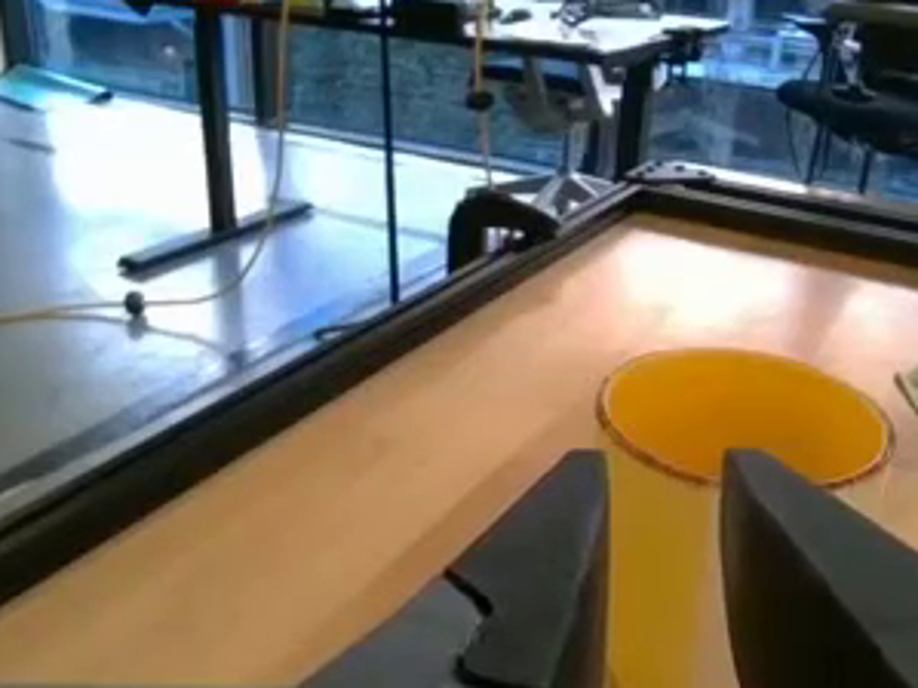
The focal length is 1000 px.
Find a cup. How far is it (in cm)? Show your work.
Pixel: (698, 403)
Edge pixels: (614, 681), (776, 357)
Size in the image = √((776 - 614)² + (681 - 357)²) = 362 px
Actual size ≈ 11.5 cm
Distance = focal length × actual size / size in the image = 1000 × 11.5 / 362 = 31.8 cm
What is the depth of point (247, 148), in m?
3.402
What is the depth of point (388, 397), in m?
0.498
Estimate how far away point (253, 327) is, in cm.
229.5
